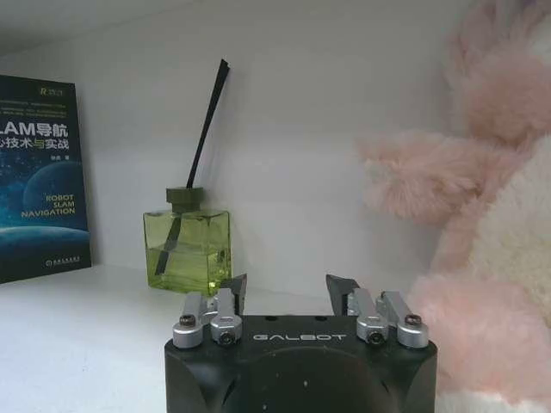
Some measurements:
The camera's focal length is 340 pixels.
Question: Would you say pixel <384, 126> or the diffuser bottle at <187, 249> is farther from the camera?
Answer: The diffuser bottle at <187, 249>

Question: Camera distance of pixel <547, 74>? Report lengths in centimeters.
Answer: 17.1 cm

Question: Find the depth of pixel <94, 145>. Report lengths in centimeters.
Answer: 46.8 cm

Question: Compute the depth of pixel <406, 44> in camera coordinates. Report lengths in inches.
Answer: 10.8 in

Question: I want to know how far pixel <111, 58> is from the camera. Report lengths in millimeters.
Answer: 425 mm

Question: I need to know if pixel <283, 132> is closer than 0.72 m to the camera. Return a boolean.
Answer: True

